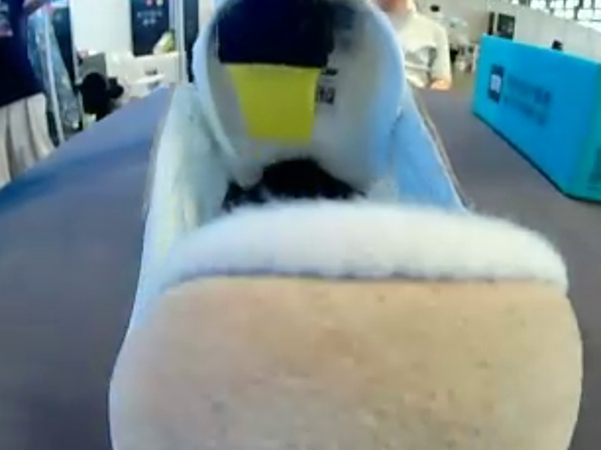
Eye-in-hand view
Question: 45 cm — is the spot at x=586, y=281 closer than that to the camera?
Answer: yep

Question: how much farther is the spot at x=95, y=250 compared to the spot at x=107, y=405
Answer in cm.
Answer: around 11.6 cm

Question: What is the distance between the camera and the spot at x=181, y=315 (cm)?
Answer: around 5.6 cm

